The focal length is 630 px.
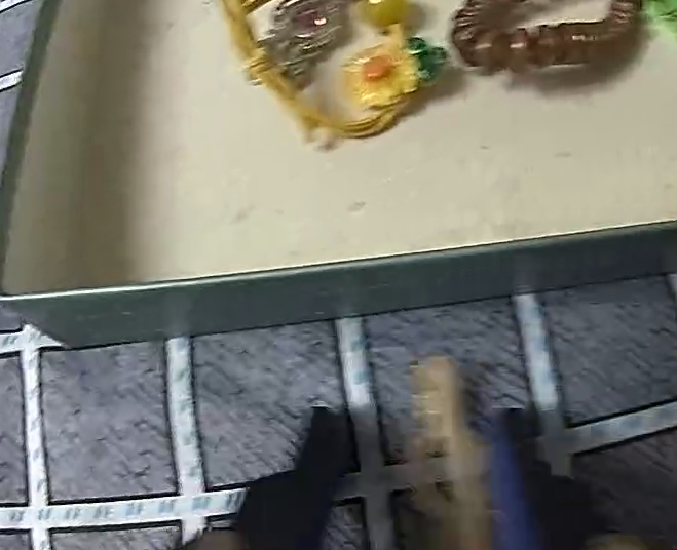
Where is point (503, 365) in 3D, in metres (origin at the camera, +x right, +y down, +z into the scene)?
(0.035, 0.020, 0.133)

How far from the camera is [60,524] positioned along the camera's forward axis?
0.131 metres

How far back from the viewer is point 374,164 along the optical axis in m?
0.156

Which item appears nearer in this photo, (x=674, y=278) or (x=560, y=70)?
(x=674, y=278)

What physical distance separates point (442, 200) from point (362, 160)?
0.074ft

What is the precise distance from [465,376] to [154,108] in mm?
110

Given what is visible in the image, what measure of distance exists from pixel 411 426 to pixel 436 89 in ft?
0.285

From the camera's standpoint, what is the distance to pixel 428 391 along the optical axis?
132 millimetres

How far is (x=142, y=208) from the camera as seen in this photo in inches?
6.23

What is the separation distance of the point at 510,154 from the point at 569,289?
39 mm

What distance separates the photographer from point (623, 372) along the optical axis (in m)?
0.129

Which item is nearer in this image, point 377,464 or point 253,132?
point 377,464

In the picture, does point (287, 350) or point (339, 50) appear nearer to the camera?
point (287, 350)

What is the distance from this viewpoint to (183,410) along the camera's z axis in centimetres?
13.8

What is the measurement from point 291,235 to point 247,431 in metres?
0.047

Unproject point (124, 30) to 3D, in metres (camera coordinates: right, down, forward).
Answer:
(-0.068, -0.075, 0.179)

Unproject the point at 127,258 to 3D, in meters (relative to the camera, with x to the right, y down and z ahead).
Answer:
(-0.053, -0.004, 0.154)

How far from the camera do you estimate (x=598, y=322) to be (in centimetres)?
13.3

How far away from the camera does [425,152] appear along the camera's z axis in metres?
0.156

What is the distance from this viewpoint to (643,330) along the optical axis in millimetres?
131

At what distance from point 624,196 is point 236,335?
0.326ft
